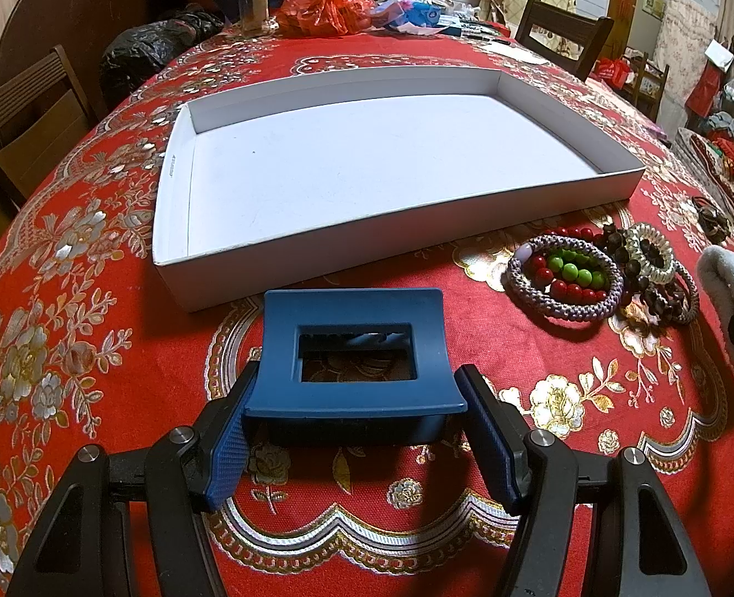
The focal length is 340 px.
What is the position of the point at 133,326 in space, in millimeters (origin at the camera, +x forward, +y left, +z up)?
(137, 114, -14)

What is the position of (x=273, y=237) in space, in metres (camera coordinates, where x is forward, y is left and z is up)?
(0.124, 0.035, 0.023)

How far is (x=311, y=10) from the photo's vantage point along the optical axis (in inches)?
19.87

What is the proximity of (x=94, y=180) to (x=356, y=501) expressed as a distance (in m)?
0.325

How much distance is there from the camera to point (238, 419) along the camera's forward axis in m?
0.087

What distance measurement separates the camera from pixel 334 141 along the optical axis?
0.234m

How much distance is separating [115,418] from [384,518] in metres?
0.116

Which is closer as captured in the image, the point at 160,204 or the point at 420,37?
the point at 160,204

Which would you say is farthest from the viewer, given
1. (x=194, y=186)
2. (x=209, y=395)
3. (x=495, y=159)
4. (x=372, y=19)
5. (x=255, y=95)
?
(x=372, y=19)

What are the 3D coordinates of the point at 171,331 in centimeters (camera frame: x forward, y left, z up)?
(13.7, 8.9, -1.5)

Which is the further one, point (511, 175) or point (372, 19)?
point (372, 19)

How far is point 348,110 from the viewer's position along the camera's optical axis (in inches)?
10.61

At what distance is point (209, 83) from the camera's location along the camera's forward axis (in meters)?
0.360

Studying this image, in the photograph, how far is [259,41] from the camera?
1.732 ft

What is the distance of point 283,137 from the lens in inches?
9.40

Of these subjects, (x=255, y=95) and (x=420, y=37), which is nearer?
(x=255, y=95)

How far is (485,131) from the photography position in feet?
0.843

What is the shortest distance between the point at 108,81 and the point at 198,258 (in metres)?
0.869

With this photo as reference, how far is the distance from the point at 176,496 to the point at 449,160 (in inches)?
9.36

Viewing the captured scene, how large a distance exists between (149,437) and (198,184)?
167mm

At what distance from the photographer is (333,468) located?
107mm

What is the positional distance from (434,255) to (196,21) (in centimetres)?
116.8

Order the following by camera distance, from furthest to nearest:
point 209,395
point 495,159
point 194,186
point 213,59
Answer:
1. point 213,59
2. point 495,159
3. point 194,186
4. point 209,395
